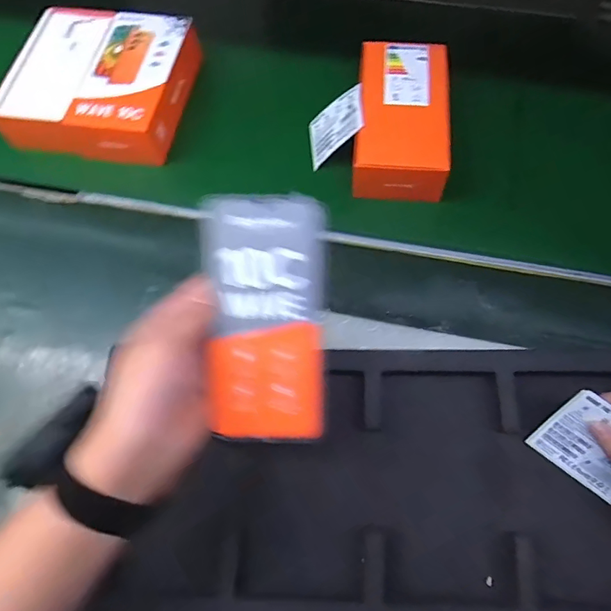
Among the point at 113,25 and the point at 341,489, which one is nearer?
the point at 341,489

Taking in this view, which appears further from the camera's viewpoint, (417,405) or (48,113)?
(48,113)

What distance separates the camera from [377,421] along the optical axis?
0.40m

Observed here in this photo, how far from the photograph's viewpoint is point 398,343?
0.44 m

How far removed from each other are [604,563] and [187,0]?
1898 mm

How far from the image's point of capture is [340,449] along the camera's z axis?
1.342ft

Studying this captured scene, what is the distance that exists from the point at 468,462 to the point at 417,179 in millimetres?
280

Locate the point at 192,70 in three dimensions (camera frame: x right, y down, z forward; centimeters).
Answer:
(-14.6, -30.6, 59.8)

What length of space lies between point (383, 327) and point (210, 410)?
19.8cm

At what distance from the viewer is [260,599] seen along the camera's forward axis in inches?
14.42

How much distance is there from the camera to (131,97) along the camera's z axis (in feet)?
1.73

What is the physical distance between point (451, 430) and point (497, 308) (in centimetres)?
13.7

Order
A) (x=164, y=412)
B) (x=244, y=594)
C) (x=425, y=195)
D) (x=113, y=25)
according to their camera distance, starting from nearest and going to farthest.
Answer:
(x=164, y=412) < (x=244, y=594) < (x=425, y=195) < (x=113, y=25)

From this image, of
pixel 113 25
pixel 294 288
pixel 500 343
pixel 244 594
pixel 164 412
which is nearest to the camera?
pixel 164 412

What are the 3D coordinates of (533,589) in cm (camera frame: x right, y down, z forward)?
(17.4, 21.7, 34.4)

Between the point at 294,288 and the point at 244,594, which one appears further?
the point at 244,594

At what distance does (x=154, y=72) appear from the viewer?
0.54 m

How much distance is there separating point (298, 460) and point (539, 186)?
2.179ft

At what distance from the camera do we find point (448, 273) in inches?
18.02

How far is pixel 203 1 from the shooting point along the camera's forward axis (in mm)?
1619

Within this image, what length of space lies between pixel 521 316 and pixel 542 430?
11.6 centimetres

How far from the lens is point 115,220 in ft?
1.72

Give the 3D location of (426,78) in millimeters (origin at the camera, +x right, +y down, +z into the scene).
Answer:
(142, -267, 527)
